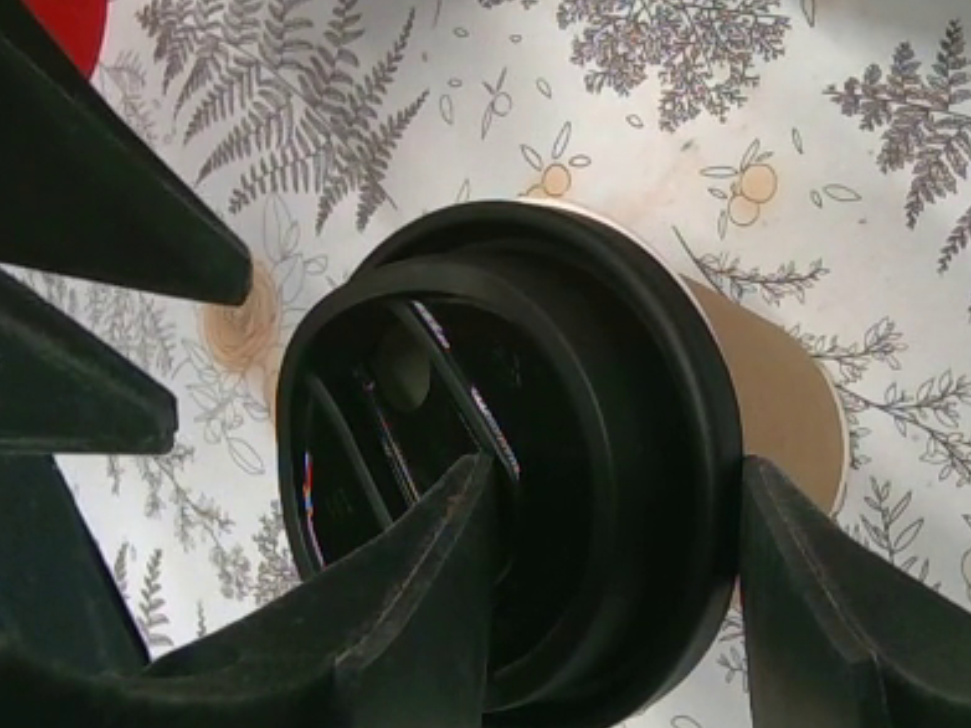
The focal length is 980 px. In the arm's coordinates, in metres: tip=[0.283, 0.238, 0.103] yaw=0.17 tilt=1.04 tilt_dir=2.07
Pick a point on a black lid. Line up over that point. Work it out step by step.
Black lid: at (517, 331)
Where the gripper would land: (622, 479)
Gap right in the picture ≈ -0.008 m
Gap up in the picture ≈ 0.022 m
Picture right, in the arm's axes = (cos(yaw), sin(yaw)) = (cos(0.17), sin(0.17)) = (0.986, 0.169)
Picture up, in the arm's axes = (-sin(yaw), cos(yaw)) = (-0.169, 0.986)
Move = gap right * picture right + gap up * picture up = -0.008 * (0.986, 0.169) + 0.022 * (-0.169, 0.986) = (-0.012, 0.020) m
New position = tip + move = (0.283, 0.238) + (-0.012, 0.020) = (0.271, 0.258) m
Distance to move = sqrt((-0.012)^2 + 0.020^2) = 0.023 m
Lined up already (within 0.02 m)? 0.023 >= 0.02, so no
